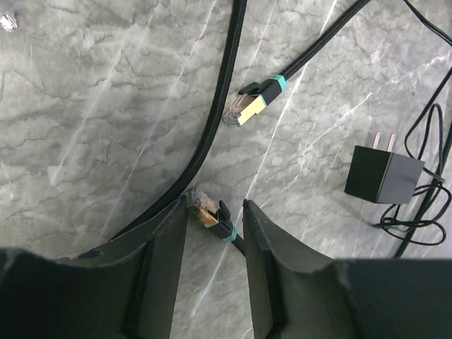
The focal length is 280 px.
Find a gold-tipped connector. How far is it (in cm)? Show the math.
Location: (247, 106)
Edge pixels: (225, 122), (261, 96)
Apparent span = √((261 - 225)² + (122 - 96)²) = 44 px
Actual span ≈ 2.4 cm
Distance = focal length · actual span / apparent span = 280 · 2.4 / 44 = 15.3 cm
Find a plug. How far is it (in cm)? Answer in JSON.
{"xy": [383, 176], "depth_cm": 21.9}
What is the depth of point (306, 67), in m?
0.184
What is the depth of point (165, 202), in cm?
14.5
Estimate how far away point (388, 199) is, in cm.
23.3
